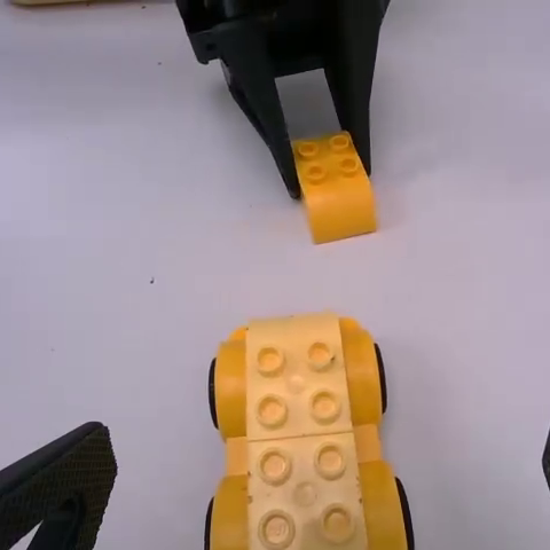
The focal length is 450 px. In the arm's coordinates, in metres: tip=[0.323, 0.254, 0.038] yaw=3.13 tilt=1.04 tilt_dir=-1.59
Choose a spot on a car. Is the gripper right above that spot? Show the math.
Car: pixel (300, 430)
Going straight down, the gripper lands at: (326, 477)
Offset right in the image ~ -0.007 m
Offset up in the image ~ 0.013 m
Image right, in the arm's axes = (cos(yaw), sin(yaw)) = (cos(3.13), sin(3.13)) = (-1.000, 0.012)
Image up, in the arm's axes = (-sin(yaw), cos(yaw)) = (-0.012, -1.000)
Move = offset right * image right + offset up * image up = -0.007 * (-1.000, 0.012) + 0.013 * (-0.012, -1.000) = (0.007, -0.013) m
Goal = tip + move = (0.323, 0.254) + (0.007, -0.013) = (0.330, 0.241) m
Distance to move = sqrt(0.007**2 + (-0.013)**2) = 0.015 m
Lined up (within 0.02 m)? 0.015 < 0.02, so yes
